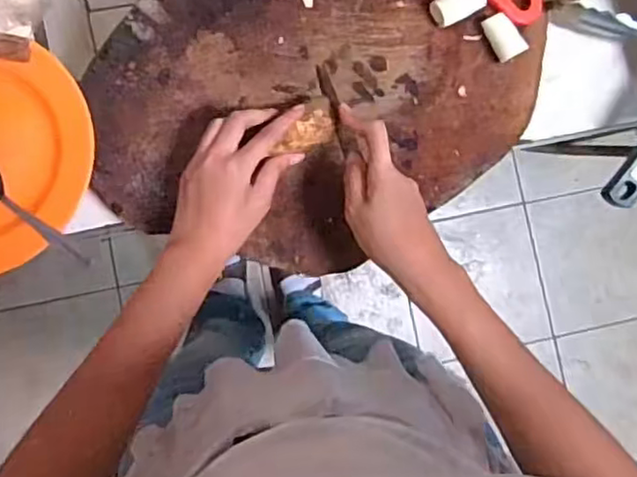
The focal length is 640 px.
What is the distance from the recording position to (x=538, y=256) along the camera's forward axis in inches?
55.87

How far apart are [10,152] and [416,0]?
386mm

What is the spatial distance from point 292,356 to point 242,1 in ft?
1.018

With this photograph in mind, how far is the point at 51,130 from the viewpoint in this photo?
1.779 feet

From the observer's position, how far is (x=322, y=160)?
56.0 cm

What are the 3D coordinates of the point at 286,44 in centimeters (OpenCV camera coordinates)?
(-2.9, -17.7, 56.1)

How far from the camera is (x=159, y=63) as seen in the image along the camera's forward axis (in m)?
0.546

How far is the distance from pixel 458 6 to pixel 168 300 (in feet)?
1.154

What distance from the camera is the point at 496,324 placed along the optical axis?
1.482 feet

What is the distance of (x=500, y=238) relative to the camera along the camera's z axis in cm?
141.9

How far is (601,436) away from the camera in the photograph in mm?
435

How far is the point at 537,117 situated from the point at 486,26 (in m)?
0.110

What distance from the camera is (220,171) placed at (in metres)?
0.483

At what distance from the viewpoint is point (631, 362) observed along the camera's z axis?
1.443 metres

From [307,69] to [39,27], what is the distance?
246mm

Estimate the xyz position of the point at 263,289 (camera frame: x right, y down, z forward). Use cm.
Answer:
(-11.5, 9.9, 134.5)

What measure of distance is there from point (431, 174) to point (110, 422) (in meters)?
0.328

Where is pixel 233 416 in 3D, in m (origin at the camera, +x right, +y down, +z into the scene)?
(-0.060, 0.120, 0.463)
